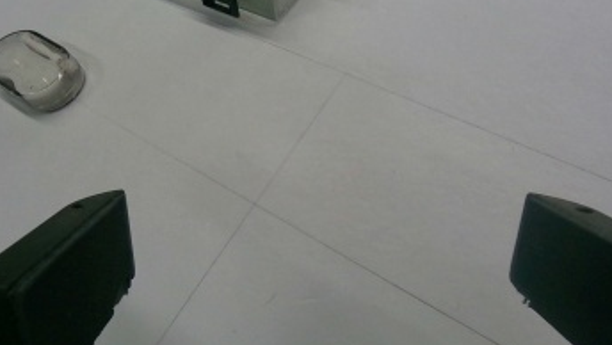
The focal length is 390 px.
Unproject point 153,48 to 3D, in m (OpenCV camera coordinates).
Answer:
(-0.099, -0.080, 0.247)

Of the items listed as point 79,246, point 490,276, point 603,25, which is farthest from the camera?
point 603,25

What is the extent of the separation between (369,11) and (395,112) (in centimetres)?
7.6

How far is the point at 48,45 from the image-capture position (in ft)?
0.763

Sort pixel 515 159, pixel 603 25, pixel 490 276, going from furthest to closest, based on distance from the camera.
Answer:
1. pixel 603 25
2. pixel 515 159
3. pixel 490 276

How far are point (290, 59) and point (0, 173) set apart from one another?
0.183 metres

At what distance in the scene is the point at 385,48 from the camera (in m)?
0.231

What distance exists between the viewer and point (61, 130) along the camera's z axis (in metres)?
0.225

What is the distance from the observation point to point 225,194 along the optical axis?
0.650ft

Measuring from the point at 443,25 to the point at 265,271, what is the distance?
0.175m

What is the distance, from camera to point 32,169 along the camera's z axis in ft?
0.703

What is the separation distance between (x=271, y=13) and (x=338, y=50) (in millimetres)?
48

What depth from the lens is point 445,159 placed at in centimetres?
19.8

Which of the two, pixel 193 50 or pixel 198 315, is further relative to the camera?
pixel 193 50

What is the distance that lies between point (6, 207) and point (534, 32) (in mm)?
313

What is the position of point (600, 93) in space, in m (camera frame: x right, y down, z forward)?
(0.151, -0.040, 0.208)

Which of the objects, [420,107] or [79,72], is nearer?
[420,107]

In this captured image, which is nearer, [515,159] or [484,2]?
[515,159]

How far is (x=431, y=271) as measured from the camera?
174 millimetres

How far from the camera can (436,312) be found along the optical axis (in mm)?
167

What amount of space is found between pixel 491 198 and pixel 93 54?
0.254 meters

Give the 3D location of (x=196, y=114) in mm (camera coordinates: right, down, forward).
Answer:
(-63, -33, 221)

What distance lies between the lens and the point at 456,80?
8.56 inches
